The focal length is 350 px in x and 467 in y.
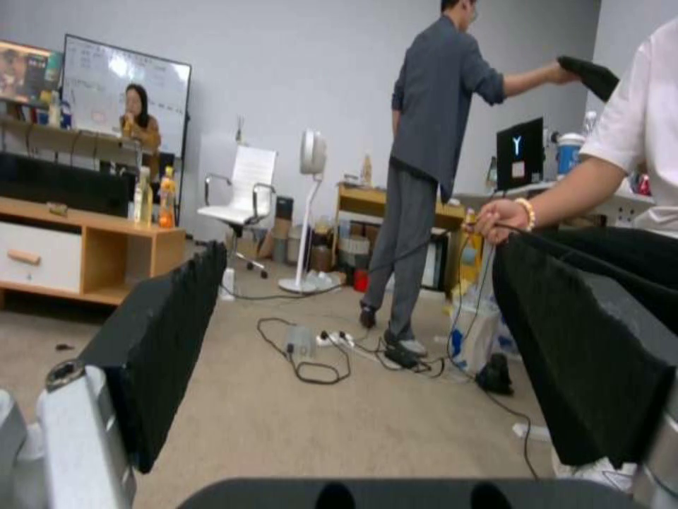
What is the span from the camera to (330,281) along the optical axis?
9.859ft

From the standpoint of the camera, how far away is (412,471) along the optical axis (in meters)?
1.009

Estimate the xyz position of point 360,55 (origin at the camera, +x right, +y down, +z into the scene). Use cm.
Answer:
(24.9, -188.2, 437.2)

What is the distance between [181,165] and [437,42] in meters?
3.378

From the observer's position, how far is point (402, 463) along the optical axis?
1.035 meters

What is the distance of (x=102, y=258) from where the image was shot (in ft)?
4.824

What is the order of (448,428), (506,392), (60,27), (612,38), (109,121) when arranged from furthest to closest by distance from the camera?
(60,27), (612,38), (109,121), (506,392), (448,428)

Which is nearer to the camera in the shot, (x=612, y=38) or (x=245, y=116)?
(x=612, y=38)

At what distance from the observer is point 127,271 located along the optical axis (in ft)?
5.384

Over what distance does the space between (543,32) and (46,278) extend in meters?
5.506

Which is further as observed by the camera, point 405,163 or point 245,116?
point 245,116

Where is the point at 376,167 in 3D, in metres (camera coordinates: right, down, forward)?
(0.454, -0.829, 4.446)

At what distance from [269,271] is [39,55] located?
7.017 ft

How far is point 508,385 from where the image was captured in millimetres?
1593

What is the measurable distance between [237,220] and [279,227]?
1.086 metres

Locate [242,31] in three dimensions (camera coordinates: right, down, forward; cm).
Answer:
(-121.4, -204.7, 422.9)

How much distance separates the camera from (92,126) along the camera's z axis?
2.470 meters

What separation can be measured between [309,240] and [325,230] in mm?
229

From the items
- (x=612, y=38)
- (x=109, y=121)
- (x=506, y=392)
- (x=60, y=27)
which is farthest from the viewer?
(x=60, y=27)

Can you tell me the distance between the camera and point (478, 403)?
1490mm

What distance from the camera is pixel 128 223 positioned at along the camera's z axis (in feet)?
4.859

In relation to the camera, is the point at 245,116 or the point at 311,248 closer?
the point at 311,248

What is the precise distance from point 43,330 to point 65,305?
307 millimetres
